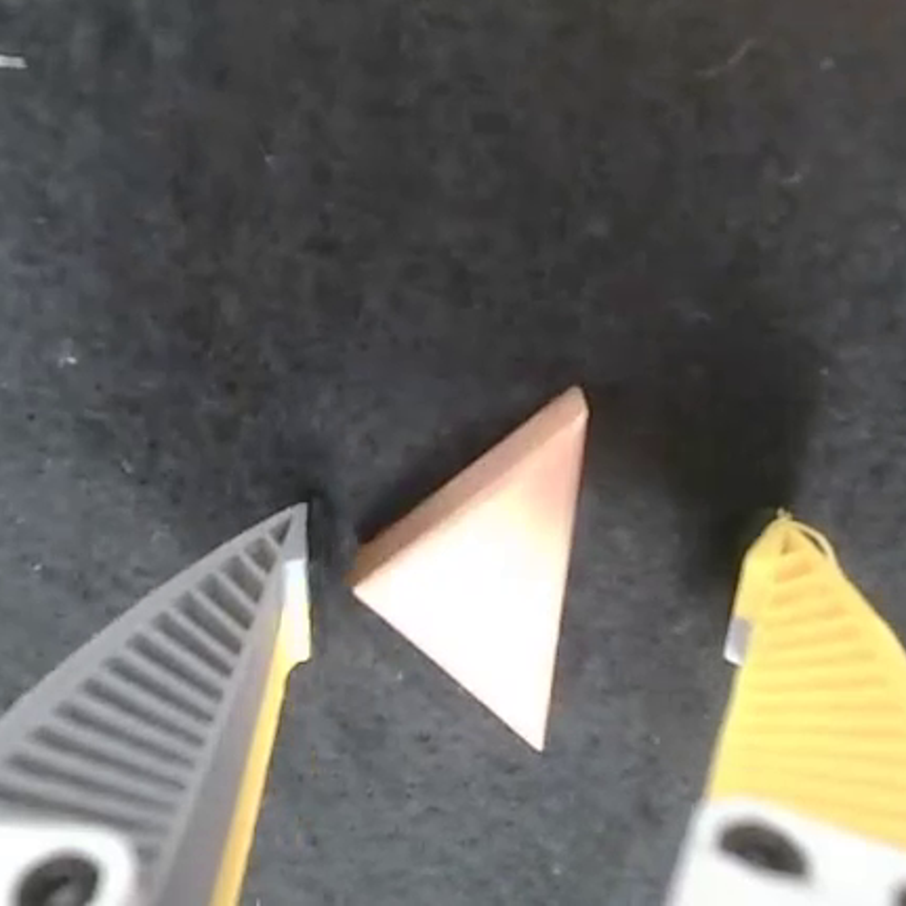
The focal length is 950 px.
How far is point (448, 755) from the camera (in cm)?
13.6
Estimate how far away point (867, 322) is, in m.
0.106
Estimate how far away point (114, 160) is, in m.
0.105
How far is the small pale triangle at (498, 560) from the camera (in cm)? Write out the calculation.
True span ~ 2.5 cm
Edges: (371, 543), (568, 570)
Span in the image = sqrt((568 - 371)**2 + (570 - 543)**2) = 199 px
Distance from the camera = focal length * true span / span in the image = 950 * 2.5 / 199 = 11.9 cm
